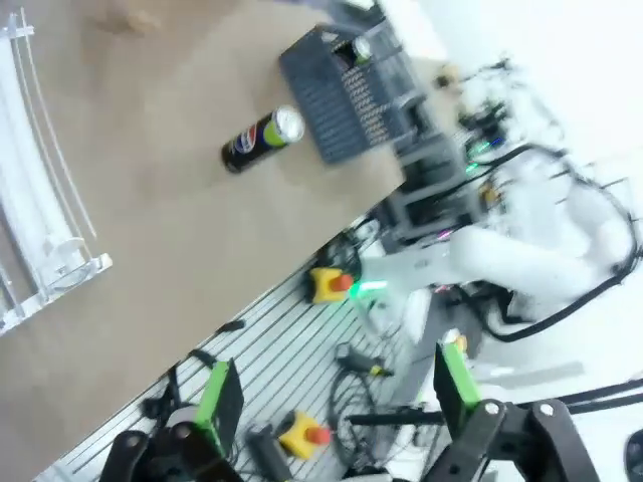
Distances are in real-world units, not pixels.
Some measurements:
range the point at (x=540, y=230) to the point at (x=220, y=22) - 272.4 centimeters
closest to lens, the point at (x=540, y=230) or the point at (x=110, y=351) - the point at (x=110, y=351)
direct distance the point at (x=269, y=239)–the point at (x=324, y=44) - 43.0 centimeters
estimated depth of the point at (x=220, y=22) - 60.7 centimeters
